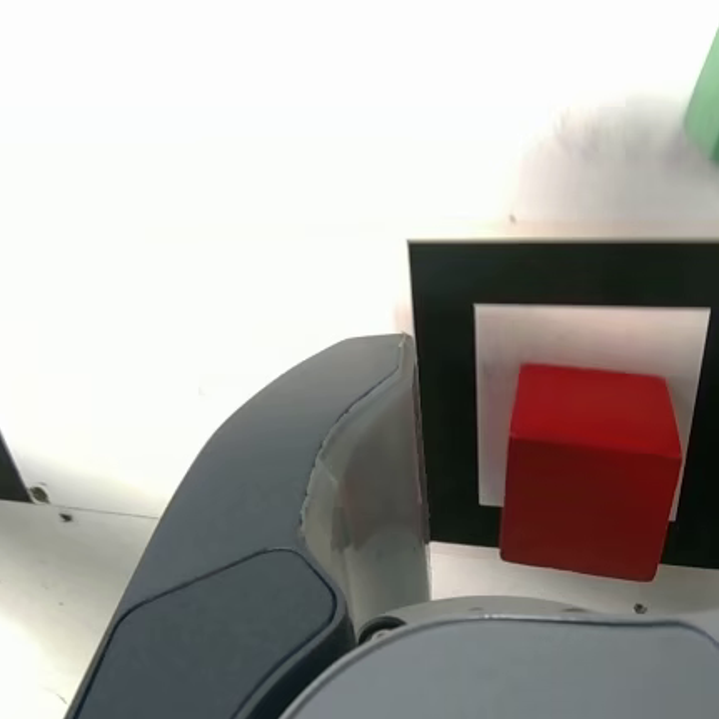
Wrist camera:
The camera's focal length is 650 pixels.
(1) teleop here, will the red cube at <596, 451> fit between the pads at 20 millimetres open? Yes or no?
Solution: No
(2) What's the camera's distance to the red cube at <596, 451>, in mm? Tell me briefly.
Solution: From the lens, the red cube at <596, 451> is about 152 millimetres away.
